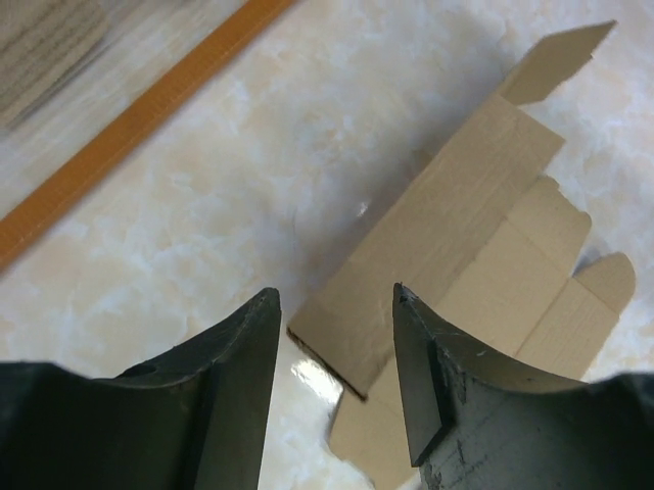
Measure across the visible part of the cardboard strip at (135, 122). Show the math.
Physical size ~ 2.1 cm
Opposite edges: (125, 110), (148, 136)
Size in the image = sqrt((148 - 125)**2 + (136 - 110)**2) = 35 px
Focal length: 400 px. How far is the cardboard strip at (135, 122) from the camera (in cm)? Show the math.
Distance from the camera = focal length * physical size / size in the image = 400 * 2.1 / 35 = 24.0 cm
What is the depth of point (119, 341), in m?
0.262
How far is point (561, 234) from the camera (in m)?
0.318
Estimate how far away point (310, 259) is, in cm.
28.8
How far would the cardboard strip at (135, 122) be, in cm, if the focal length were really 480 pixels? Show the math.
Distance from the camera = focal length * physical size / size in the image = 480 * 2.1 / 35 = 28.8 cm
